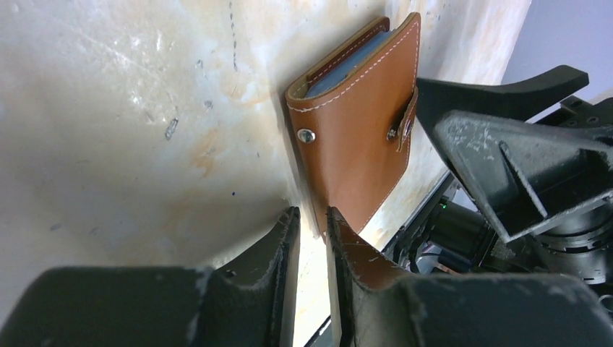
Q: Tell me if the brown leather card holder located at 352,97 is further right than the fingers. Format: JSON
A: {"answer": true}
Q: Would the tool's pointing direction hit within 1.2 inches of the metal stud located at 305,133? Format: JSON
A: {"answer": false}
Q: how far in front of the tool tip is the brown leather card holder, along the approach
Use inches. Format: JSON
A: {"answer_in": 0.7}
